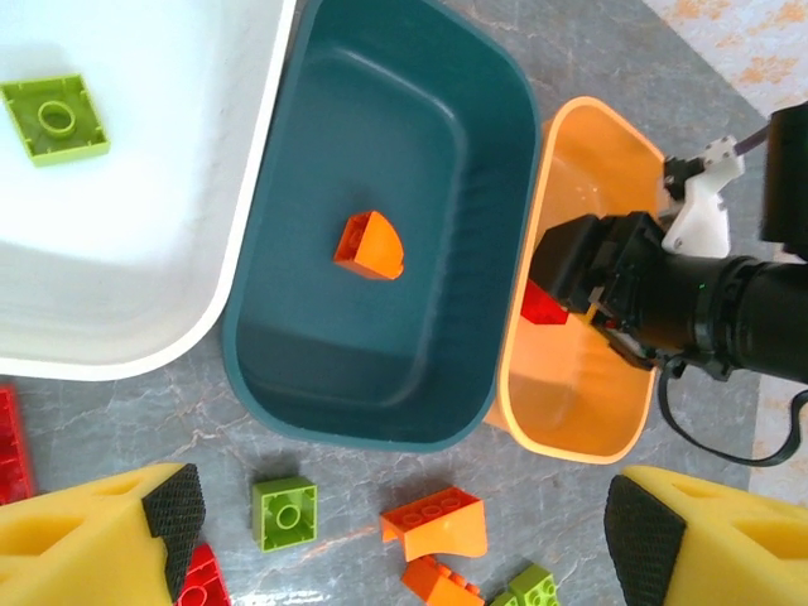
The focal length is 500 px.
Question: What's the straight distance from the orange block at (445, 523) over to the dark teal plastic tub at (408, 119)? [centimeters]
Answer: 27.0

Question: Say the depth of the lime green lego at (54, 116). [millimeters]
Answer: 218

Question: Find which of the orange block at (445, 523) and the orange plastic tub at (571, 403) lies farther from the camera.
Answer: orange plastic tub

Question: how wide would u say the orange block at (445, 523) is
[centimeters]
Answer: 3.7

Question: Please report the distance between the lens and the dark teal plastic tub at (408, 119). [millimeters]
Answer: 339

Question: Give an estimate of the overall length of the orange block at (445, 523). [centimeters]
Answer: 6.9

